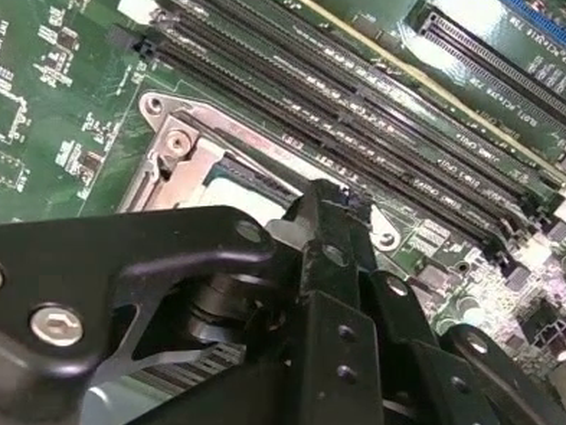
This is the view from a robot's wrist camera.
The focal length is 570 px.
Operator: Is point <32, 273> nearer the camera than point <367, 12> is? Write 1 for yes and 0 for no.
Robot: 1
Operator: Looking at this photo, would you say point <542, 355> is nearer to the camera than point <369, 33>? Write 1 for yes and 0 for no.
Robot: 0
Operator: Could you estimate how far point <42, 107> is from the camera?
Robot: The camera is 0.192 m from point <42, 107>.
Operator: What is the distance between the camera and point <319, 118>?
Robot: Roughly 0.189 m.
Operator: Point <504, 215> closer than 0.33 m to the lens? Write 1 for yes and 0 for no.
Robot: 1
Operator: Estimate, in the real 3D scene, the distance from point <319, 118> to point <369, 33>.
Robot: Approximately 0.030 m.
